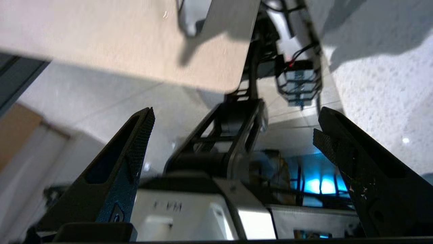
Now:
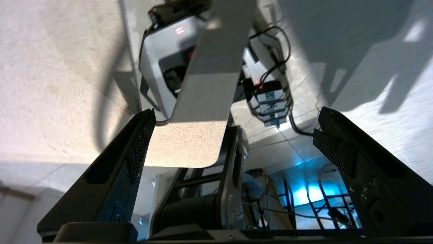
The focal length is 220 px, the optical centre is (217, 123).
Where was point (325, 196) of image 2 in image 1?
[337, 191]
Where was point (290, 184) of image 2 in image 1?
[304, 171]
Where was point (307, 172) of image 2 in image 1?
[324, 163]
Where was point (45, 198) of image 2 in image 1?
[78, 141]
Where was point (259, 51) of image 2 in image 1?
[296, 27]
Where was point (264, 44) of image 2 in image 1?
[304, 20]
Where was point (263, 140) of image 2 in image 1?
[285, 122]
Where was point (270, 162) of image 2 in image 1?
[288, 145]
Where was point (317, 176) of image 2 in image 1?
[334, 168]
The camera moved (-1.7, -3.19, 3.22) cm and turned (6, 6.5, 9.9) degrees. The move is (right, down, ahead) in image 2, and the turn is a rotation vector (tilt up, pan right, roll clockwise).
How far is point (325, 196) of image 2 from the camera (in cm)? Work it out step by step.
Match in image 1: (337, 191)
Lens distortion: small
Corrected for the turn = (337, 191) rotated by (-6, -6.5, -9.9) degrees = (321, 193)
Parallax in x = 321 - 325 = -4 px, too small to triangulate
Estimated depth ≈ 224.9 cm
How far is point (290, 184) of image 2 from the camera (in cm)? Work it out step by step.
Match in image 1: (304, 171)
Lens distortion: small
Corrected for the turn = (304, 171) rotated by (-6, -6.5, -9.9) degrees = (287, 180)
Parallax in y = 180 - 184 = -4 px, too small to triangulate
Estimated depth ≈ 209.8 cm
